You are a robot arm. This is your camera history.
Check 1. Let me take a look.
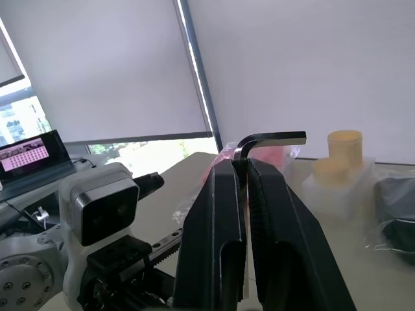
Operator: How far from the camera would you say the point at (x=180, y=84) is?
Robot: 105.5 cm.
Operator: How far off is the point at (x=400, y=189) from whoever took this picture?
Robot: 37.2 cm.
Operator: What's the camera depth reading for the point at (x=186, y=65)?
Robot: 99.0 cm.
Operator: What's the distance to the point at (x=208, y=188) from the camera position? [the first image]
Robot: 7.7 cm.
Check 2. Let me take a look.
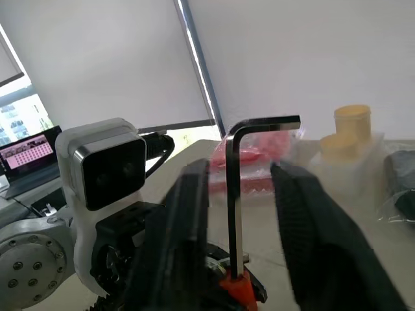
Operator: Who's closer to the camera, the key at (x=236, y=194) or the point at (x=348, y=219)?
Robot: The point at (x=348, y=219).
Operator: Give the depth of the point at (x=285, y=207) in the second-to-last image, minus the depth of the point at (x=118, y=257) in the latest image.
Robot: -8.1 cm.
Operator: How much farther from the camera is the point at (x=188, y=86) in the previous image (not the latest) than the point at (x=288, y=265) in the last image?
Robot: 96.4 cm.
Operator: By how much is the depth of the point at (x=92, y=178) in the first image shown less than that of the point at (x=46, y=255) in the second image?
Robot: 2.8 cm.
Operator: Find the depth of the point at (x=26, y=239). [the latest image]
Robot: 19.1 cm.
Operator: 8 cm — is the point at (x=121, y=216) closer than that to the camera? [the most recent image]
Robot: No.
